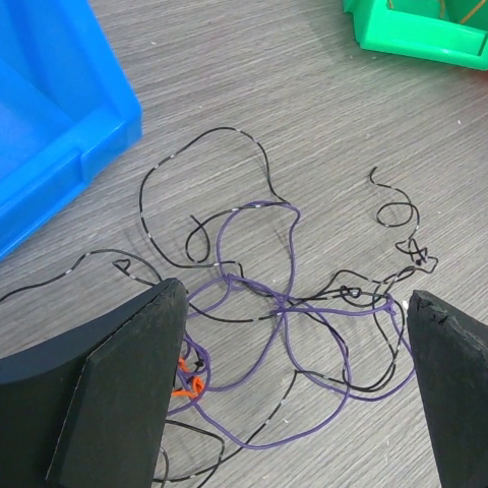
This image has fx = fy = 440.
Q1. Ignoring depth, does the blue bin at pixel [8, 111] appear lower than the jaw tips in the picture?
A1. no

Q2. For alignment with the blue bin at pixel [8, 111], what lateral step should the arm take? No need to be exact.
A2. left 17 cm

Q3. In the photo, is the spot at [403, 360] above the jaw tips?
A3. no

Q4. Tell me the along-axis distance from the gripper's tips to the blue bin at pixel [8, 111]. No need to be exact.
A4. about 15 cm

